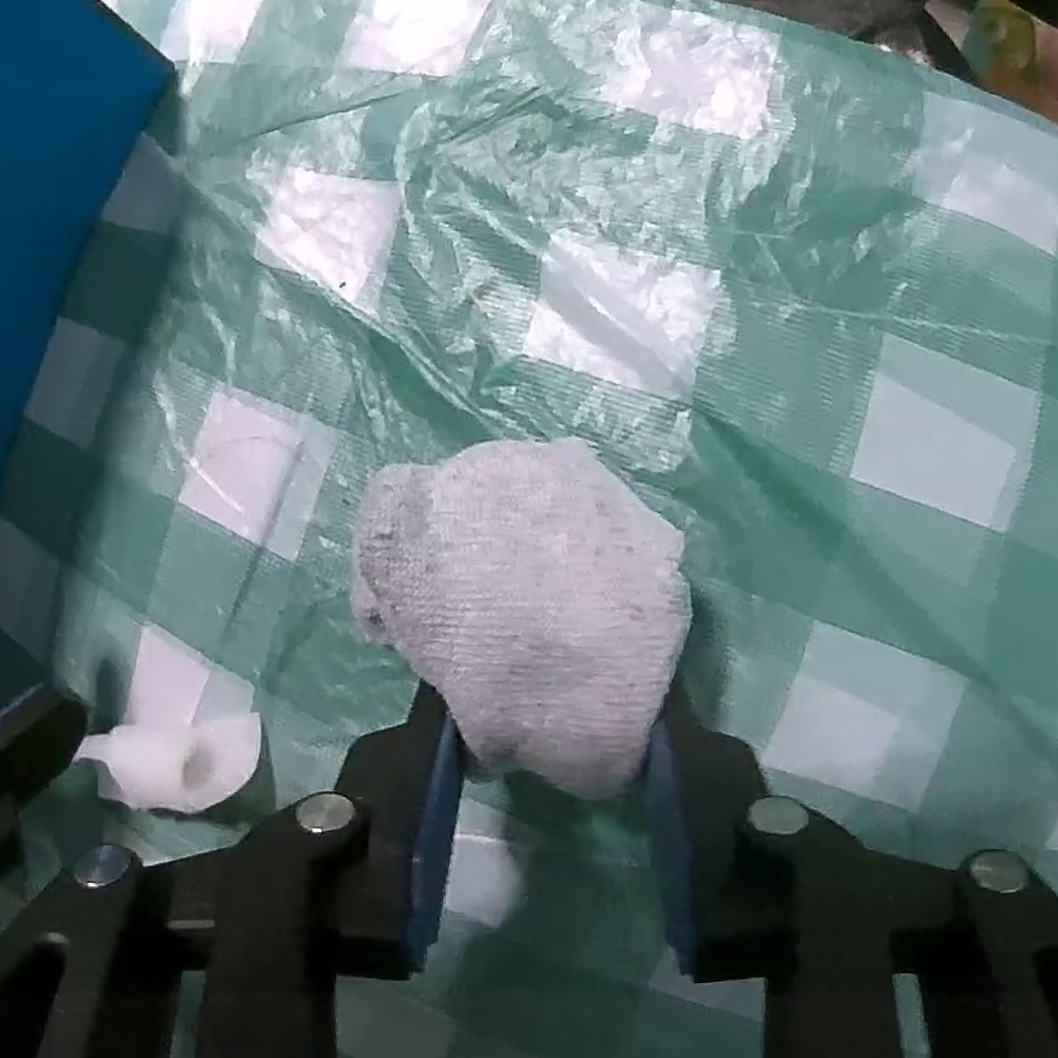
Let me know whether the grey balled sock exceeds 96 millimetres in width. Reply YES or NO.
NO
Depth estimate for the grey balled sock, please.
Around 106 millimetres
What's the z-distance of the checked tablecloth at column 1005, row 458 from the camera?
Around 128 millimetres
